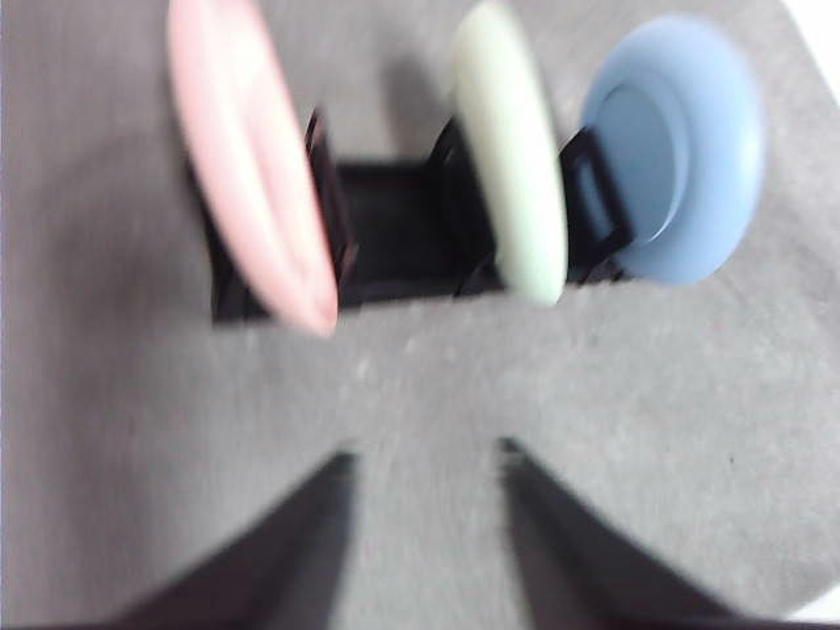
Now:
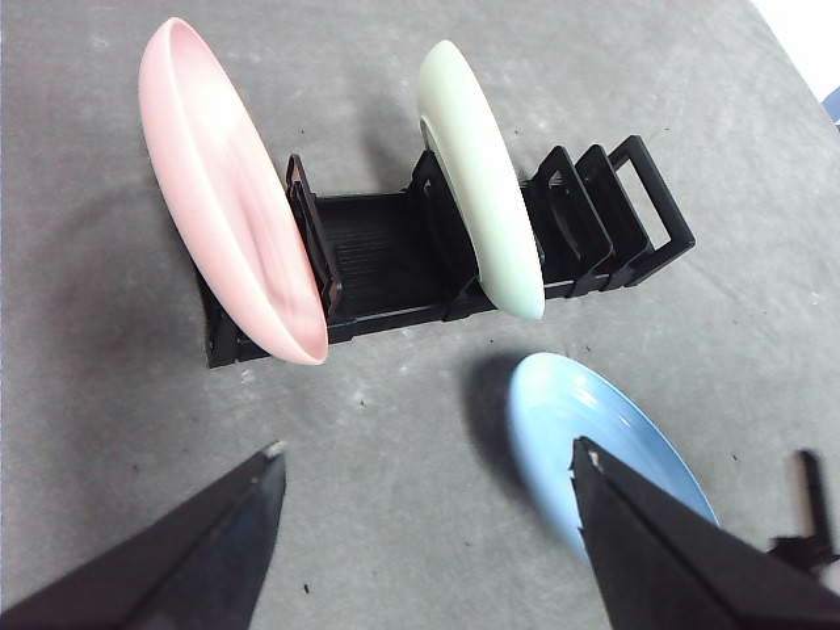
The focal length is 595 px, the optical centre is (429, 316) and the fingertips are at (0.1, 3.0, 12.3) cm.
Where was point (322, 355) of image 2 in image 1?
[332, 321]
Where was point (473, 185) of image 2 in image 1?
[504, 156]
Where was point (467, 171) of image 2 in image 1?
[500, 140]
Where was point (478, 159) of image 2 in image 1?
[513, 129]
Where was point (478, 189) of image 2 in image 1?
[509, 161]
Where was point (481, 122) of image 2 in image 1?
[518, 92]
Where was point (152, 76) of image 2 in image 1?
[187, 23]
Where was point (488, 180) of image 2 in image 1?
[521, 152]
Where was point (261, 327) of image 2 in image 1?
[279, 286]
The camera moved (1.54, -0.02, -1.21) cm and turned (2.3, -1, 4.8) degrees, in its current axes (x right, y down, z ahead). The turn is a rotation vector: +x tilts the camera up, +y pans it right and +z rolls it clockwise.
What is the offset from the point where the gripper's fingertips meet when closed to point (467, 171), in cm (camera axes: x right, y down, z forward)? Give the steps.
In image 1: (500, 140)
Lens distortion: small
With the camera's turn undone = (500, 140) rotated by (-2.3, 1, -4.8) degrees = (496, 160)
Shift in x = 496 - 467 = 29 px
Pixels from centre = 496 - 429 = 67 px
Depth = (focal length * move right - pixels from centre * move ahead) / shift = (595 * 1.54 - 67 * (-1.21)) / 29 = (916.3 - (-81.07)) / 29 = 997.37 / 29 = 34.4 cm
Right of the camera = (x - centre x) * depth / focal length = (467 - 429) * 34.4 / 595 = 2.2 cm
Down from the camera = (y - centre y) * depth / focal length = (171 - 316) * 34.4 / 595 = -8.4 cm
From the fingertips = (right, down, depth) - fingertips = (2.2, -8.4, 34.4) - (0.1, 3.0, 12.3) = (2.1, -11.4, 22.1) cm
Between the fingers? no
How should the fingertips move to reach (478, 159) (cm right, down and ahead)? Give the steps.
In image 1: (513, 129)
Lens distortion: small
With the camera's turn undone = (513, 129) rotated by (-2.3, 1, -4.8) degrees = (508, 148)
Shift in x = 508 - 478 = 30 px
Pixels from centre = 508 - 429 = 79 px
Depth = (focal length * move right - pixels from centre * move ahead) / shift = (595 * 1.54 - 79 * (-1.21)) / 30 = (916.3 - (-95.59)) / 30 = 1011.89 / 30 = 33.7 cm
Right of the camera = (x - centre x) * depth / focal length = (478 - 429) * 33.7 / 595 = 2.8 cm
Down from the camera = (y - centre y) * depth / focal length = (159 - 316) * 33.7 / 595 = -8.9 cm
From the fingertips = (right, down, depth) - fingertips = (2.8, -8.9, 33.7) - (0.1, 3.0, 12.3) = (2.7, -11.9, 21.4) cm
Between the fingers? no
